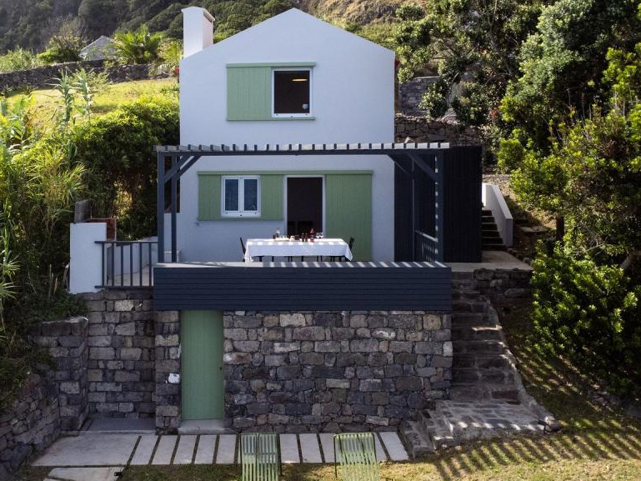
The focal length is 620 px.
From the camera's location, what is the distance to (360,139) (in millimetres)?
13893

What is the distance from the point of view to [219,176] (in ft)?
45.1

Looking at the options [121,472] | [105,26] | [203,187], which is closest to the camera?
[121,472]

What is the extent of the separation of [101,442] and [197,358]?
2042 mm

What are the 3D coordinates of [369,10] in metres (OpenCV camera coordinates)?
(3.37, -15.91, 43.53)

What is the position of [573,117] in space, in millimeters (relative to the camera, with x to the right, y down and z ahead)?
(4778, -2323, 12008)

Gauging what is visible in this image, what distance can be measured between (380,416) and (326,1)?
42.0m

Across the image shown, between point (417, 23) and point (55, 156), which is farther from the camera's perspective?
point (417, 23)

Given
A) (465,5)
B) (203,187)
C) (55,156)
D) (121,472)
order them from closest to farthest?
(121,472) < (55,156) < (203,187) < (465,5)

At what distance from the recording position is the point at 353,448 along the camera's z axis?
8.74 meters

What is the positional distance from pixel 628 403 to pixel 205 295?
22.8 ft

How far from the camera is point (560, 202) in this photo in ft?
35.2

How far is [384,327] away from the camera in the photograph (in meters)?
10.2

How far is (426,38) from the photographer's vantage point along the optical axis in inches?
675

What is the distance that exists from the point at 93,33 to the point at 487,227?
44.8m

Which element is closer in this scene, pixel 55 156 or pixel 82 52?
pixel 55 156

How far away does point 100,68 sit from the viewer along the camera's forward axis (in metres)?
30.3

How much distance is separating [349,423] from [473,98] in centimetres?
1034

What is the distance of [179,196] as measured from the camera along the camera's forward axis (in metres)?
14.2

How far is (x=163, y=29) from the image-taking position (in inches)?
1901

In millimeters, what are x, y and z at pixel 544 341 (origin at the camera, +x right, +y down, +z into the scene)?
(3809, 1722, 10658)

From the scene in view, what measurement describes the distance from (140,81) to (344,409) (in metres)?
22.6
